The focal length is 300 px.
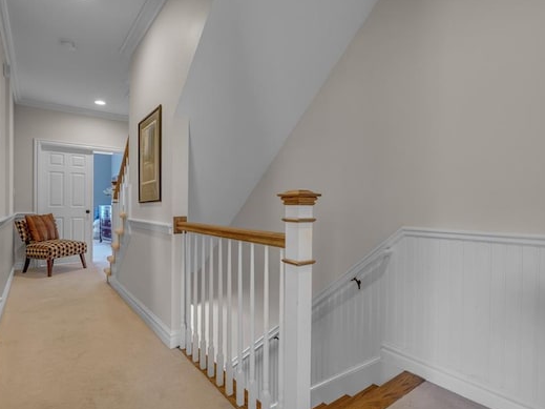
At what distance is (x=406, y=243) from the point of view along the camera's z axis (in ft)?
6.95

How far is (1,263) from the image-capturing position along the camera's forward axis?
9.29 feet

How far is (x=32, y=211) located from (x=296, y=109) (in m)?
4.49

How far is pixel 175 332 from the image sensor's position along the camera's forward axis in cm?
222

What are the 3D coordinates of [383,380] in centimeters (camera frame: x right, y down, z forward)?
(77, 121, 214)

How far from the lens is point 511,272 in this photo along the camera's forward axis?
1677 mm

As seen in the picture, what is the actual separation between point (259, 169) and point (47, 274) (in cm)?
335

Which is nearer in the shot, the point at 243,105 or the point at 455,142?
the point at 455,142

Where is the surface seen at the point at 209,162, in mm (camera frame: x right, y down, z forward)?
(-568, -378, 2705)

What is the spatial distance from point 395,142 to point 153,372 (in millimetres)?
2211

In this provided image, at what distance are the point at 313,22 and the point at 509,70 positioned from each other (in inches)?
50.4

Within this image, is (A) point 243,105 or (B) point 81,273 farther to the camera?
(B) point 81,273

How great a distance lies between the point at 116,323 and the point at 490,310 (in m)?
2.74

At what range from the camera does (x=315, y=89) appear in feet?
8.70

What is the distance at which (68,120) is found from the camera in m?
4.87

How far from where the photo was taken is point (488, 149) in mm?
1781

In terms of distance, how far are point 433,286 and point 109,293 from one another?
324cm

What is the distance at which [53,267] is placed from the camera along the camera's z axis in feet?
14.9

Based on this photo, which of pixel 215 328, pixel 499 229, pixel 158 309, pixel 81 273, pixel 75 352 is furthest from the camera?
pixel 81 273

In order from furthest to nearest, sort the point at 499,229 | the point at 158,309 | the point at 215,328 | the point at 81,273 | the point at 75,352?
the point at 81,273 → the point at 215,328 → the point at 158,309 → the point at 75,352 → the point at 499,229

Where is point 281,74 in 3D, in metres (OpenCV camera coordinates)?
(0.07, -1.04, 2.43)

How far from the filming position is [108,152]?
5.32 m
